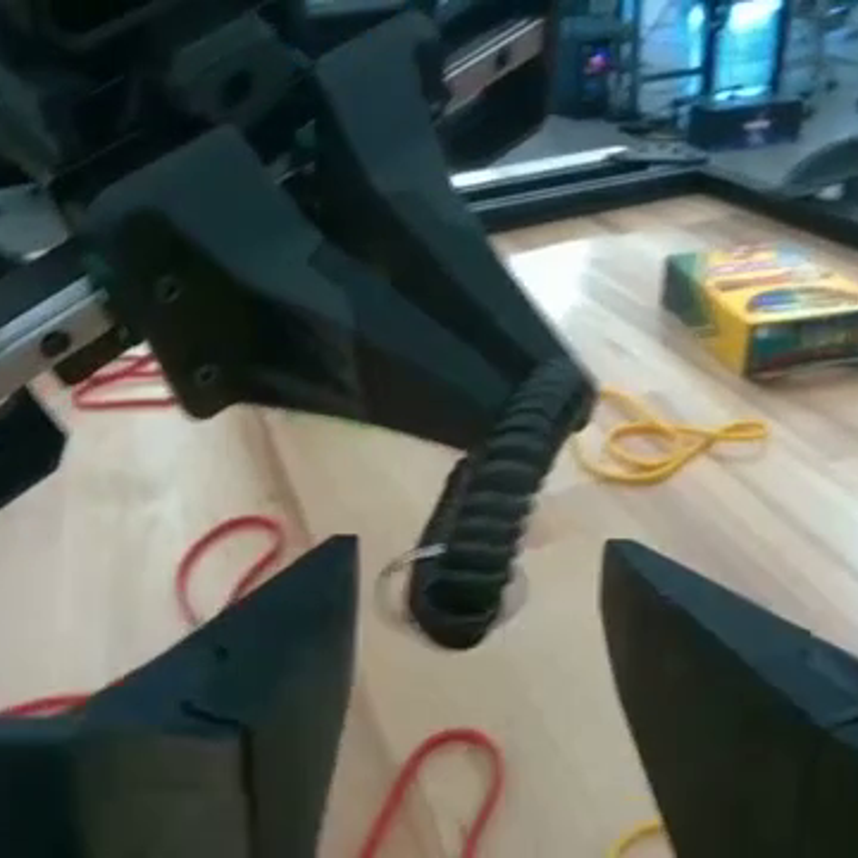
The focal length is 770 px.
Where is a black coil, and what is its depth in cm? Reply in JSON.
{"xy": [480, 515], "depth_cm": 10.0}
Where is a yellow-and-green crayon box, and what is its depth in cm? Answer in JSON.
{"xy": [775, 311], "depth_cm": 36.4}
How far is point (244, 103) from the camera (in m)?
0.150
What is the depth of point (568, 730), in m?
0.214
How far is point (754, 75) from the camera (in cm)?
384.2
